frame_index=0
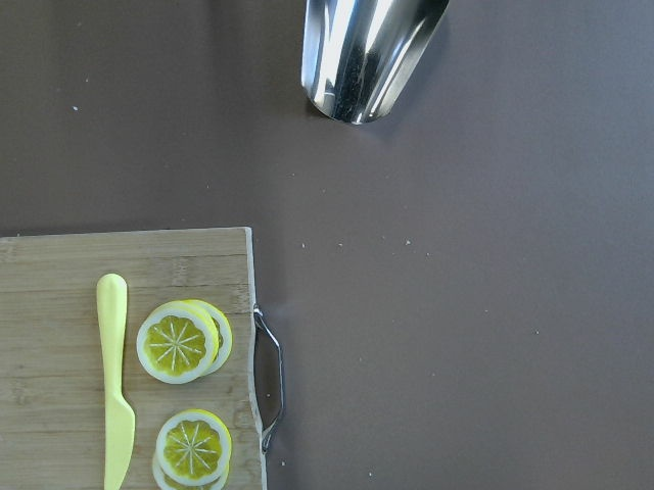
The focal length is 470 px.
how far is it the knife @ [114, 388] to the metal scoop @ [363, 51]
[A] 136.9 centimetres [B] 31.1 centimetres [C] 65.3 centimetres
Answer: [B] 31.1 centimetres
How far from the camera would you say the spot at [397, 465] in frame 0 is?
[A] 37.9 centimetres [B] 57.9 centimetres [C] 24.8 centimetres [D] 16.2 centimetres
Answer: [A] 37.9 centimetres
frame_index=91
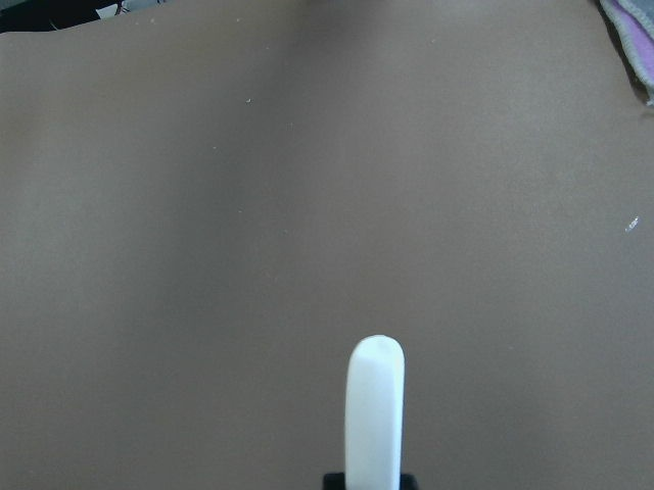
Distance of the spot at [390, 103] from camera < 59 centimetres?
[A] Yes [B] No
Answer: [A] Yes
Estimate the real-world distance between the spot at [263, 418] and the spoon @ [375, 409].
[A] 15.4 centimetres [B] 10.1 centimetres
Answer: [A] 15.4 centimetres
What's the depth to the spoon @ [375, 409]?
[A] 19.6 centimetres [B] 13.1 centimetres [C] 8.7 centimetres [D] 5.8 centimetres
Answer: [B] 13.1 centimetres
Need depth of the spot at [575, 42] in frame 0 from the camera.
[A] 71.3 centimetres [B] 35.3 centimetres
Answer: [B] 35.3 centimetres
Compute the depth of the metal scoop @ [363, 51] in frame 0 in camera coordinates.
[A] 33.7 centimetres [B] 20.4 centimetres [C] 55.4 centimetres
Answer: [A] 33.7 centimetres
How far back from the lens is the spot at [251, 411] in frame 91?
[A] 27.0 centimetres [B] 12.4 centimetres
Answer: [A] 27.0 centimetres
